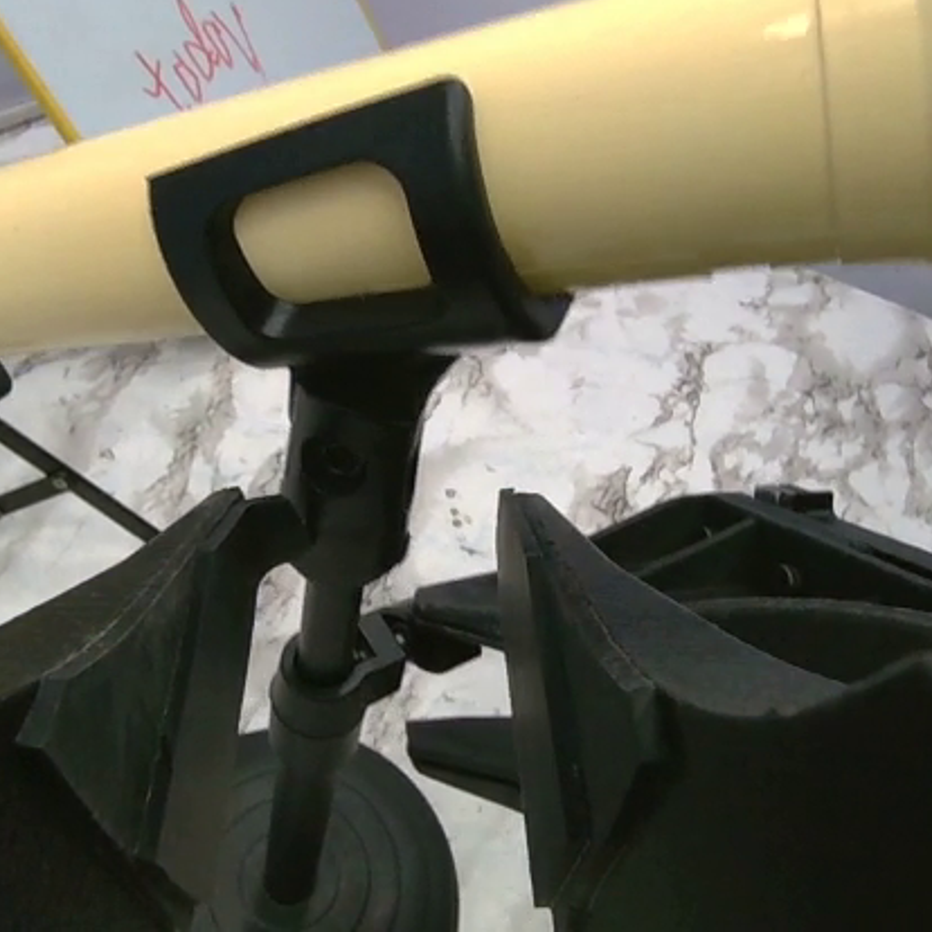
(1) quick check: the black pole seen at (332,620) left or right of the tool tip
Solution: left
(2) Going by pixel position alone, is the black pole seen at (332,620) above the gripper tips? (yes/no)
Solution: no
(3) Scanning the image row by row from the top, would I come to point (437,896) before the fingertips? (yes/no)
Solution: no
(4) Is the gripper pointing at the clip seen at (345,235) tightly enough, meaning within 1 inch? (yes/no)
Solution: no
